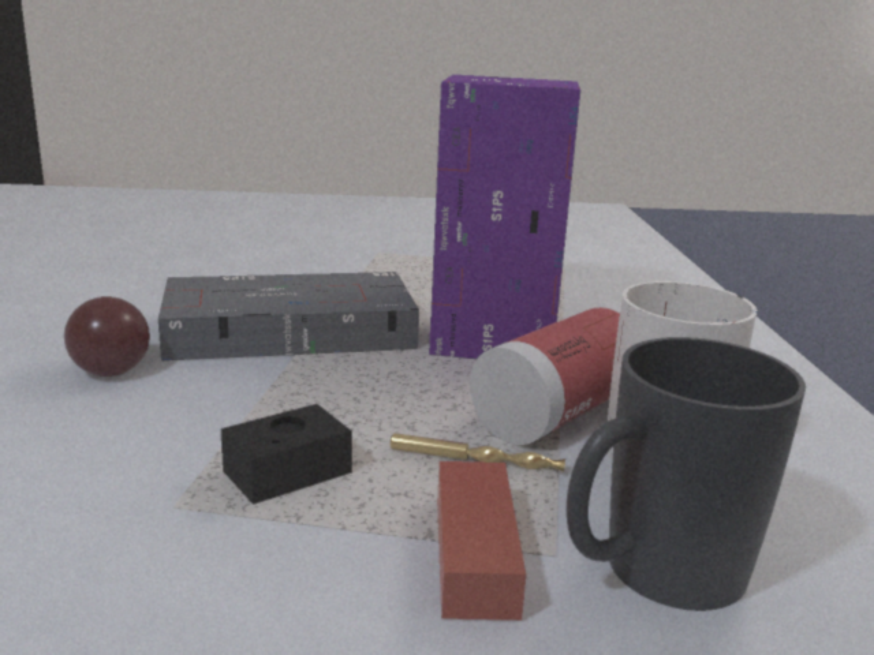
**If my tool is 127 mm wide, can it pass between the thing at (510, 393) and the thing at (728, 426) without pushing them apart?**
No

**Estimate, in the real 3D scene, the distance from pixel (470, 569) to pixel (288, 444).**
138 mm

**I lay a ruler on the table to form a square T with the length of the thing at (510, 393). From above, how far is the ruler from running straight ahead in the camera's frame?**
48°

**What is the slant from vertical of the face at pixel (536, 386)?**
0°

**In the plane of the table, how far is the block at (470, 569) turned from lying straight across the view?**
89°

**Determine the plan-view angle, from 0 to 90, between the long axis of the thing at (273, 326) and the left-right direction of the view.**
13°

